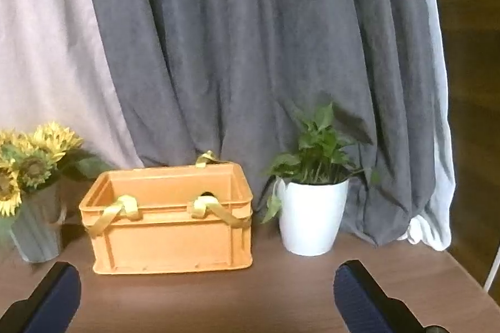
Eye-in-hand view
Would someone who claims the orange plastic crate @ column 171, row 237 lies right of the image centre be mistaken?
Yes

Is the orange plastic crate @ column 171, row 237 less or more of a hazard to an arm working on the left side of the view than to one on the right?
More

